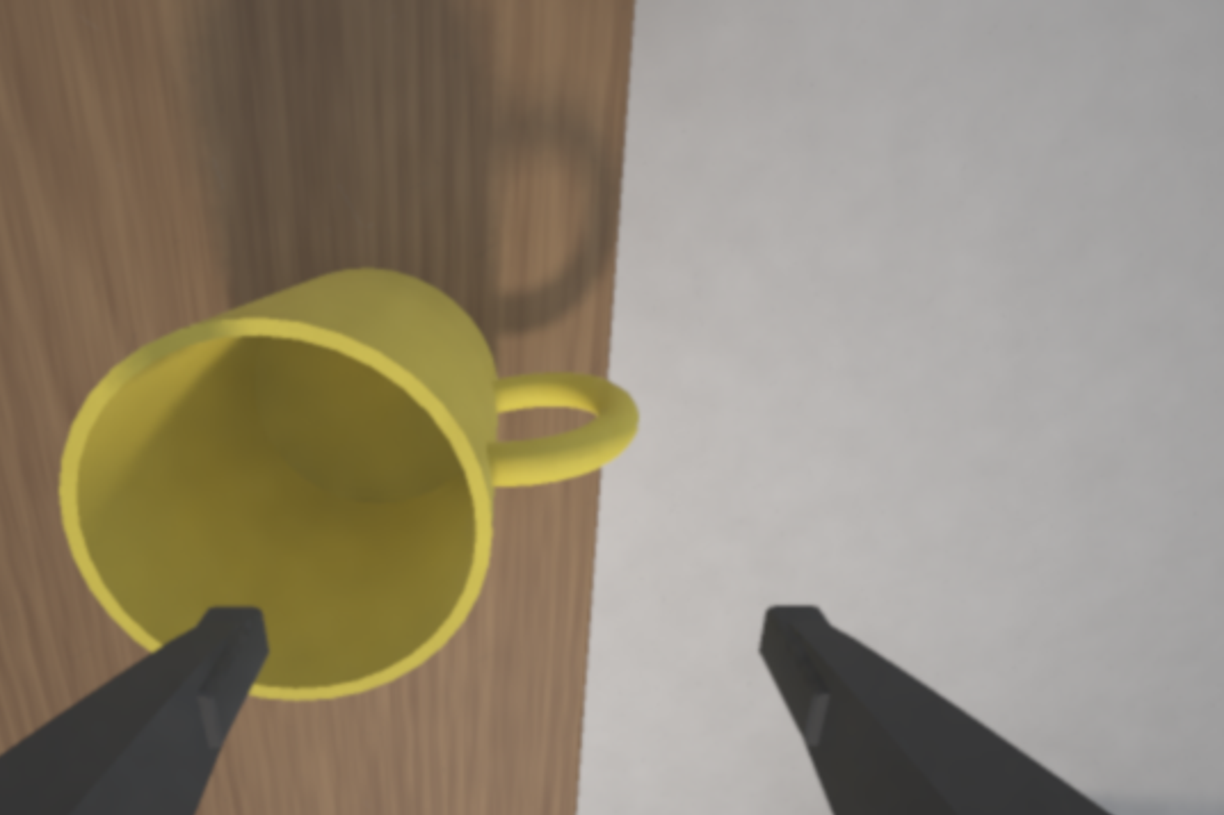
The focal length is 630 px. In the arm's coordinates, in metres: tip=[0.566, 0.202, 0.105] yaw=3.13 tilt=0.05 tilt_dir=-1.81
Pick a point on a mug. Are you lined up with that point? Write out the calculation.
Mug: at (316, 475)
Going straight down, the gripper lands at: (511, 434)
Error right in the picture ~ -0.067 m
Error up in the picture ~ -0.013 m
Picture right, in the arm's axes = (cos(yaw), sin(yaw)) = (cos(3.13), sin(3.13)) = (-1.000, 0.012)
Picture up, in the arm's axes = (-sin(yaw), cos(yaw)) = (-0.012, -1.000)
Move = error right * picture right + error up * picture up = -0.067 * (-1.000, 0.012) + (-0.013) * (-0.012, -1.000) = (0.067, 0.012) m
Target = tip + move = (0.566, 0.202) + (0.067, 0.012) = (0.633, 0.214) m
Length of the move = sqrt(0.067**2 + 0.012**2) = 0.068 m
Lined up (within 0.02 m)? 0.068 >= 0.02, so no
